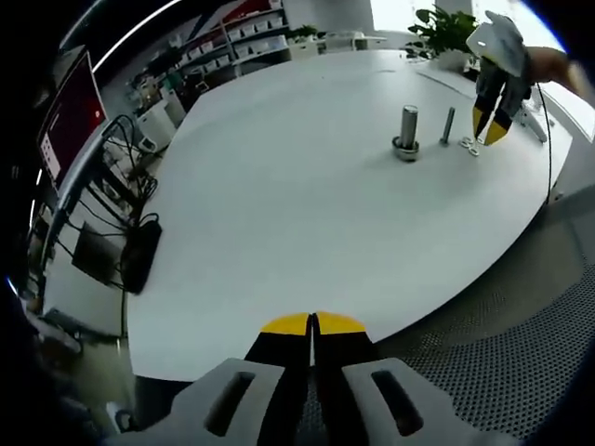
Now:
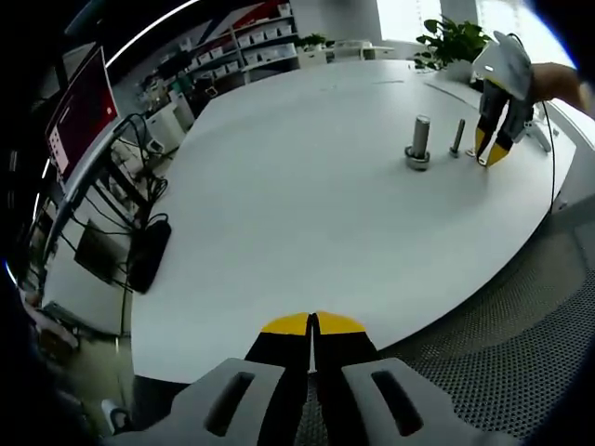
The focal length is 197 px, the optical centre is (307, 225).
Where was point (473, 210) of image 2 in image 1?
[467, 201]
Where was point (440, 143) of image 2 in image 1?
[429, 133]
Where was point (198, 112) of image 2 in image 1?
[188, 109]
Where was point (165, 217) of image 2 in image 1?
[156, 218]
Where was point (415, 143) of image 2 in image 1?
[402, 134]
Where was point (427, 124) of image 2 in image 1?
[414, 113]
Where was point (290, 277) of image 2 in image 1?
[280, 273]
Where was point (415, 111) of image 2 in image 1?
[405, 101]
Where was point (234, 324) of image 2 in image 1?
[227, 323]
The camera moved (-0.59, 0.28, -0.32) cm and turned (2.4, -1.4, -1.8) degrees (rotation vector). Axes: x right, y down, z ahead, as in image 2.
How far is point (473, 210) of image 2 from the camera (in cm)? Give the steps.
Match in image 1: (467, 201)
Lens distortion: too large to triangulate
Depth ≈ 16.5 cm
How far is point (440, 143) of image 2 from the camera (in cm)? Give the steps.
Match in image 1: (429, 133)
Lens distortion: too large to triangulate
Depth ≈ 24.2 cm
